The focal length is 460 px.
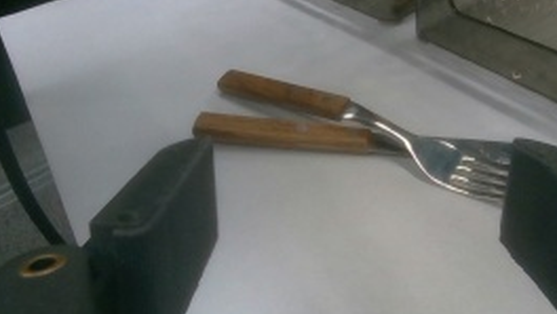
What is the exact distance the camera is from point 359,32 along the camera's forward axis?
32.9 centimetres

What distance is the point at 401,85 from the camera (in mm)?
276

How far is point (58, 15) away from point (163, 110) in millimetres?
213

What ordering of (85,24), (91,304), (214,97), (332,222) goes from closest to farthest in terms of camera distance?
1. (91,304)
2. (332,222)
3. (214,97)
4. (85,24)

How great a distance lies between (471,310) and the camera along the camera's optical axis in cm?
17.0

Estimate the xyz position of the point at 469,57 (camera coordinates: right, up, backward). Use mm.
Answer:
(120, 62, -275)

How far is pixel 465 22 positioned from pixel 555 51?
59 millimetres

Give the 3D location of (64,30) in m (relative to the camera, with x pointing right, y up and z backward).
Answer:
(-0.185, 0.111, -0.411)

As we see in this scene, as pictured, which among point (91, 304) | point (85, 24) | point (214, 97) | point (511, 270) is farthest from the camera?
point (85, 24)

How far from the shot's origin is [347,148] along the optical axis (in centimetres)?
23.7

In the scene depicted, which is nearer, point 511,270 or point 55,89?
point 511,270

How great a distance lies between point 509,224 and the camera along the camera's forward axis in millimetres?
97

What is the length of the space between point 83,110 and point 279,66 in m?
0.134

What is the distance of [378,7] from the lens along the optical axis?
328 mm

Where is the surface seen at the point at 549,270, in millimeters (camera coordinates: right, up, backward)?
(51, -22, -83)

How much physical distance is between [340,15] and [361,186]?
181mm

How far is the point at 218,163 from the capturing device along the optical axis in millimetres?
255

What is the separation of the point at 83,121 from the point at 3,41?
17.7 centimetres

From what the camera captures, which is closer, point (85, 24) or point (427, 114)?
point (427, 114)

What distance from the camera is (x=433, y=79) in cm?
27.5

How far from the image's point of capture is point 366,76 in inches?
11.39

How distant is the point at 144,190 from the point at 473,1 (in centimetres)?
23.6

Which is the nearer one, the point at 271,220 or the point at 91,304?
the point at 91,304
